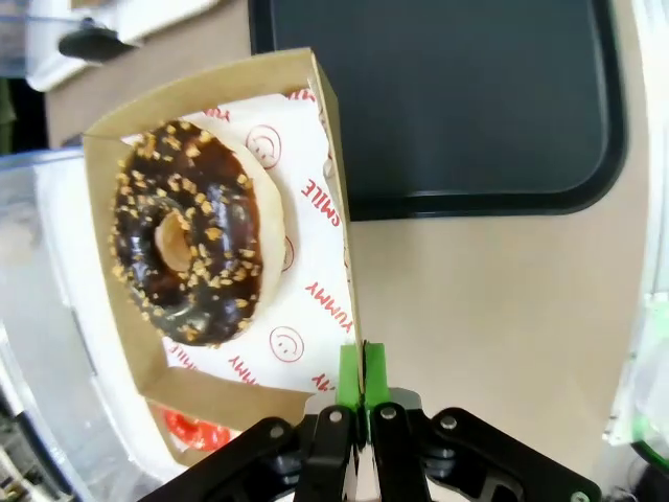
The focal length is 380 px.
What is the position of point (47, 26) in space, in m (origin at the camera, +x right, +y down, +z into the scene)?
(-0.349, -0.280, 0.300)

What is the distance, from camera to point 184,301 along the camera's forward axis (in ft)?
0.448

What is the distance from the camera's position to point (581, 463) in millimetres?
290

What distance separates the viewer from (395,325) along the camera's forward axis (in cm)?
29.9

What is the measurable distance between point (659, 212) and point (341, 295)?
0.853 ft

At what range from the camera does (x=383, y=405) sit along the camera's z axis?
0.105m

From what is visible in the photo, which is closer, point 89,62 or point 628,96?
point 628,96

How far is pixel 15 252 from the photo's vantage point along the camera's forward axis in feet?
1.029

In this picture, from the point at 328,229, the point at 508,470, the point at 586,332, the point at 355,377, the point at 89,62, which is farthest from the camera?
the point at 89,62

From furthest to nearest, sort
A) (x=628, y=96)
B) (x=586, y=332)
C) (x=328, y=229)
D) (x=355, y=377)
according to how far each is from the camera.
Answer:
(x=586, y=332)
(x=628, y=96)
(x=328, y=229)
(x=355, y=377)

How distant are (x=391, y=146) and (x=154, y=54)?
23.3 cm

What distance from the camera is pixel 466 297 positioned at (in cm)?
27.7

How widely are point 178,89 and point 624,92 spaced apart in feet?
0.906

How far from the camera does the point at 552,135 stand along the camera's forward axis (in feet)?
0.739

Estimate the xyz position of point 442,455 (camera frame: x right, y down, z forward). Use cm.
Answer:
(2.9, 5.2, 8.8)

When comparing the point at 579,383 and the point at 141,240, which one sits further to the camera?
the point at 579,383

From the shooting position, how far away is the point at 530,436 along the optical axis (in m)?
0.297

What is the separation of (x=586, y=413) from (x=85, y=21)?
581 mm

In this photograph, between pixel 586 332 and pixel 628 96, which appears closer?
pixel 628 96

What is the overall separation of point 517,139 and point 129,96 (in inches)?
13.42

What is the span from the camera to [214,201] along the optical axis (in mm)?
120

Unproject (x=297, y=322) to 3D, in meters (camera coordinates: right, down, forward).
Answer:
(-0.016, 0.028, 0.160)

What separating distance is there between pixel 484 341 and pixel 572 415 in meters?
0.126
